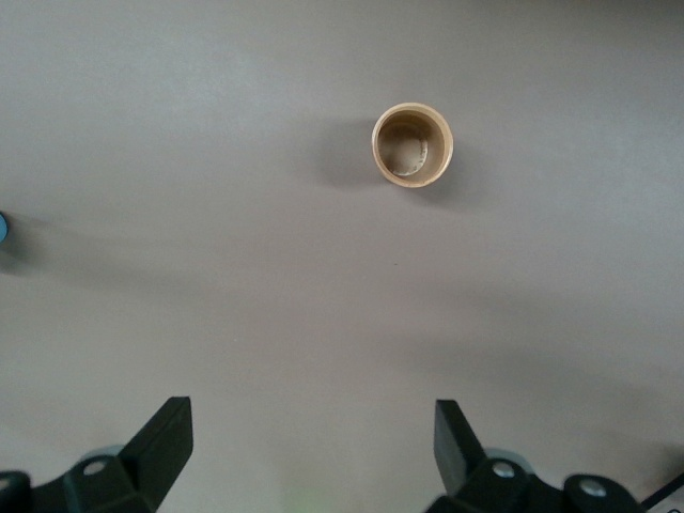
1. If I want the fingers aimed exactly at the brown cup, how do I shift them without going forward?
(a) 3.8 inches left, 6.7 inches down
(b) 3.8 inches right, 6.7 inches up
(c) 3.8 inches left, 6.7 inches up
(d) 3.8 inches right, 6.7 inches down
(b) 3.8 inches right, 6.7 inches up
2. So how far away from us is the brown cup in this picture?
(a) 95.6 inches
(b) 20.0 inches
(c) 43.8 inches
(b) 20.0 inches
